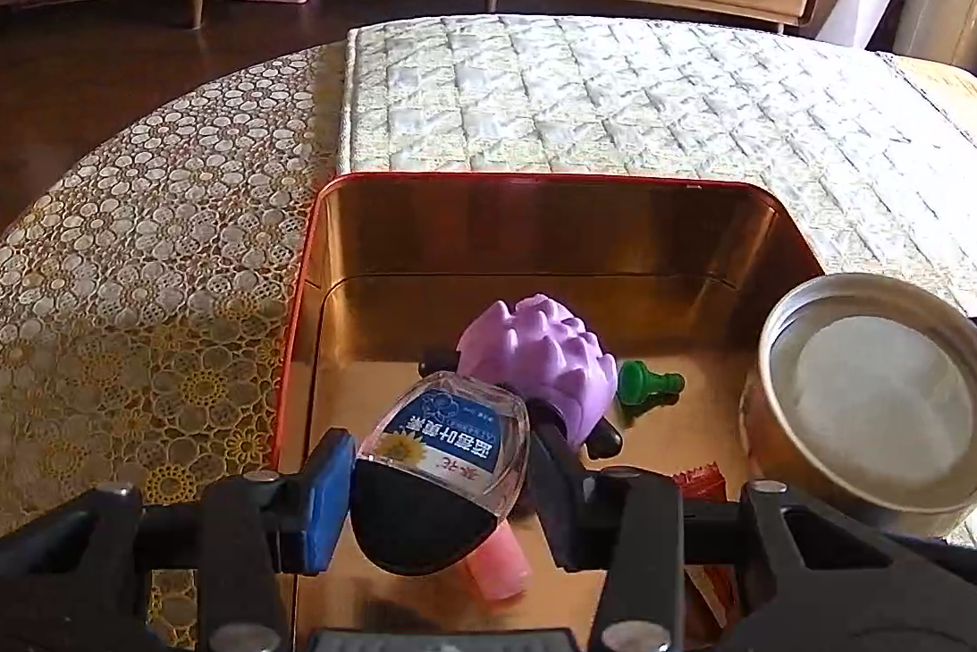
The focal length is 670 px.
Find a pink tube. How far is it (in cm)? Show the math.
Location: (498, 568)
Edge pixels: (473, 580), (523, 552)
Apparent span = sqrt((523 - 473)**2 + (580 - 552)**2) = 57 px
Actual span ~ 1.7 cm
Distance = focal length * actual span / apparent span = 670 * 1.7 / 57 = 20.0 cm
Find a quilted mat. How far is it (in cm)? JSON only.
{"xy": [627, 107], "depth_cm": 41.0}
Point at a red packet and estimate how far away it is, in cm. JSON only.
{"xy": [703, 478], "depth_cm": 19.4}
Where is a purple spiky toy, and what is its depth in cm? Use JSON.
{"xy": [538, 353], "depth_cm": 19.6}
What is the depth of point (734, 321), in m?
0.27
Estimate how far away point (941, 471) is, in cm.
11.8
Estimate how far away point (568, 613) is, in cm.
18.8
